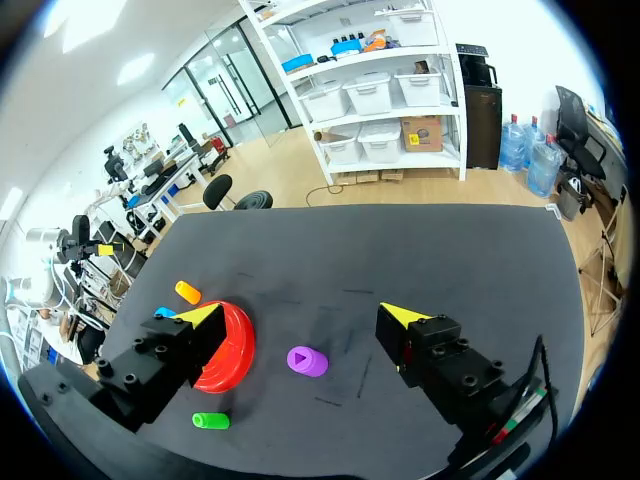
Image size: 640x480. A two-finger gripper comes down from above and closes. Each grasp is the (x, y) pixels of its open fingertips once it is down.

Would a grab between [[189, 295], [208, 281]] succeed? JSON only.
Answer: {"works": false, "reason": "finger_hits_object"}

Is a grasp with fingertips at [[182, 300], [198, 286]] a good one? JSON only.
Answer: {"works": true}

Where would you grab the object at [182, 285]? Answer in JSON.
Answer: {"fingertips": [[184, 303], [196, 284]]}

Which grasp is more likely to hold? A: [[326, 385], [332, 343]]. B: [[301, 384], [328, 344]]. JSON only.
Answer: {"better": "B", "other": "slips"}

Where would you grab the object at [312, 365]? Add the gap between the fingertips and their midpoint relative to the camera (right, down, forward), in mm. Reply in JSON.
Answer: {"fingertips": [[301, 381], [318, 343]], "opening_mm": 54, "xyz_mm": [3, 157, 223]}

